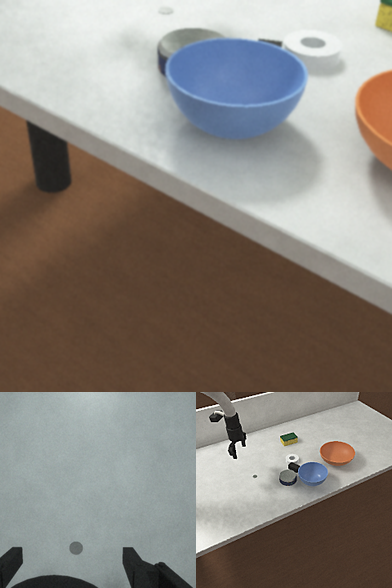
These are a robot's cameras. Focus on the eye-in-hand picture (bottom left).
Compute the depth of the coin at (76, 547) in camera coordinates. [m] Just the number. 0.291
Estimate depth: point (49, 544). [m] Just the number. 0.291
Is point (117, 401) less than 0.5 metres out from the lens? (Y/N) Y
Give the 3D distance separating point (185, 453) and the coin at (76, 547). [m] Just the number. 0.228
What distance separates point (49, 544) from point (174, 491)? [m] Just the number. 0.218
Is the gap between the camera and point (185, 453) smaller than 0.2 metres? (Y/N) N
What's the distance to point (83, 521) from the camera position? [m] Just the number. 0.289
